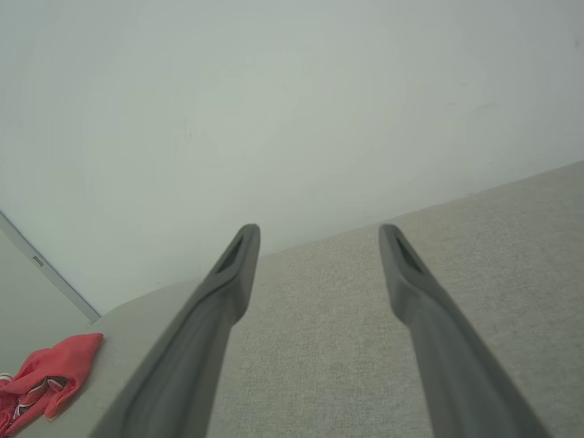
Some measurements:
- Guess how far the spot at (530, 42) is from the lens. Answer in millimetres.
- about 413 millimetres
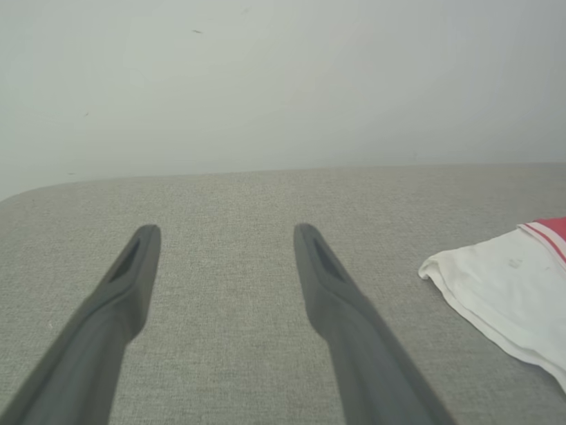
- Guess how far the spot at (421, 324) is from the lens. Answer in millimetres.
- about 237 millimetres
